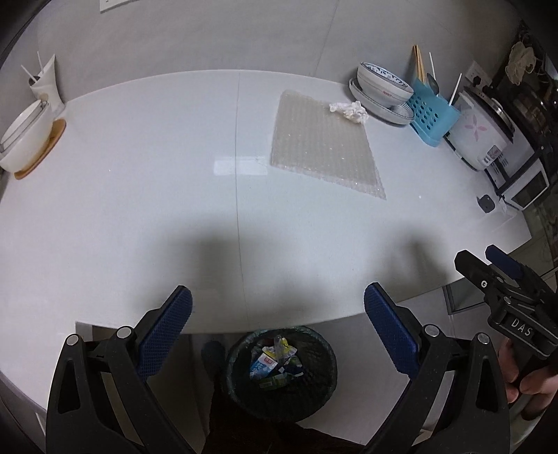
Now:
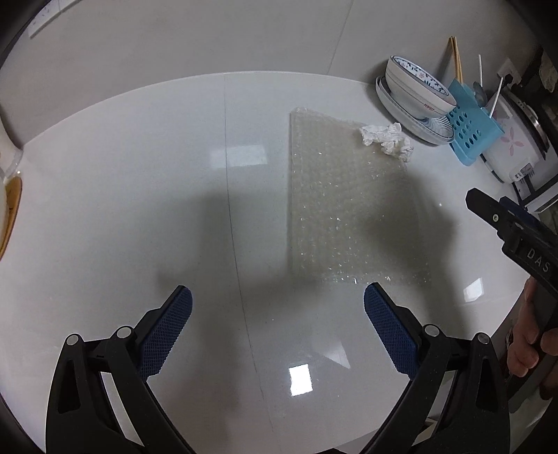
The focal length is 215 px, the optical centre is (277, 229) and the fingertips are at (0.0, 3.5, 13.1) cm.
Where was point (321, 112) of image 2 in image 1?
[303, 93]
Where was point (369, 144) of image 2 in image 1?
[334, 112]
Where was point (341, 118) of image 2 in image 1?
[318, 99]
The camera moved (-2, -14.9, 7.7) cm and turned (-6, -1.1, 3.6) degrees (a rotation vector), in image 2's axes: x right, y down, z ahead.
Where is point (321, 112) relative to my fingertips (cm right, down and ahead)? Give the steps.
In image 1: (303, 93)
Lens distortion: too large to triangulate
Depth by eye: about 27.9 cm
Right of the camera: about 6.4 cm
Down from the camera: about -17.3 cm
From the fingertips = (right, down, depth) - fingertips = (6.4, -17.3, 27.9) - (0.0, 3.5, 13.1) = (6.4, -20.8, 14.8) cm
Would the fingertips close on that exact spot? no
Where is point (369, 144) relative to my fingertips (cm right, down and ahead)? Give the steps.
In image 1: (334, 112)
Lens distortion: too large to triangulate
Depth by eye: about 24.5 cm
Right of the camera: about 12.0 cm
Down from the camera: about -11.0 cm
From the fingertips = (right, down, depth) - fingertips = (12.0, -11.0, 24.5) - (0.0, 3.5, 13.1) = (12.0, -14.5, 11.4) cm
Would the fingertips close on that exact spot? no
